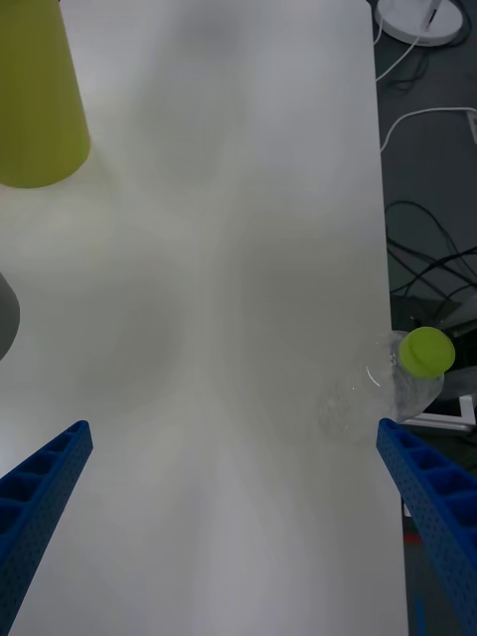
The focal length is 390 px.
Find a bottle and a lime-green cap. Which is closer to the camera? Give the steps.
Bottle: pixel (397, 376), depth ≈ 26.8 cm
Lime-green cap: pixel (422, 352), depth ≈ 24.3 cm
Comparison: 24.3 < 26.8
Closer: lime-green cap
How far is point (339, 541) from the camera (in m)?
0.380
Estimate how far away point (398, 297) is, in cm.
110.8
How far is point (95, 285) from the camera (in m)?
0.483
